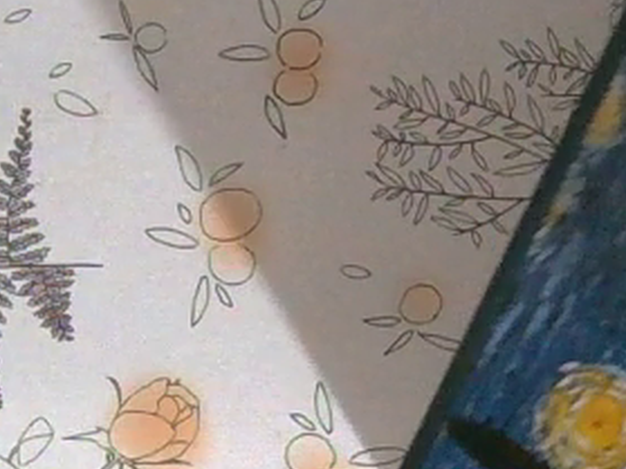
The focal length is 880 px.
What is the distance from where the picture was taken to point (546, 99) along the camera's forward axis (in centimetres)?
17.5

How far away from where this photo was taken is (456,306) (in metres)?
0.171

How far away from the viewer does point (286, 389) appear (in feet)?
0.575

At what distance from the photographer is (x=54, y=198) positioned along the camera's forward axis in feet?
0.636

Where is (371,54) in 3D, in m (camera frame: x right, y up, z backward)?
(0.013, 0.037, -0.185)

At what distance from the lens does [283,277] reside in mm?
180

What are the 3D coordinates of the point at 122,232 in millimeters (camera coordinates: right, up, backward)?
(-38, 0, -189)

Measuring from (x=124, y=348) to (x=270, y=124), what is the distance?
0.178 feet

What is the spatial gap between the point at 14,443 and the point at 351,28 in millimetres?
109

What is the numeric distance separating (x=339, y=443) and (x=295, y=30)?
85mm

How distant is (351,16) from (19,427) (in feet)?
0.353

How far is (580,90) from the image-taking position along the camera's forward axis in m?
0.174

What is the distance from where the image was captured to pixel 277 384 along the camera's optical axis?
176 mm

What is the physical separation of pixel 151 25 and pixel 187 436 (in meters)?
0.086

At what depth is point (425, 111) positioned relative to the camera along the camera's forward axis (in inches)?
7.08

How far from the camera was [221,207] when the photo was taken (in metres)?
0.186

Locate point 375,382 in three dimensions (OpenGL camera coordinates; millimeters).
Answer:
(13, -29, -171)

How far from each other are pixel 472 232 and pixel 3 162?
99mm
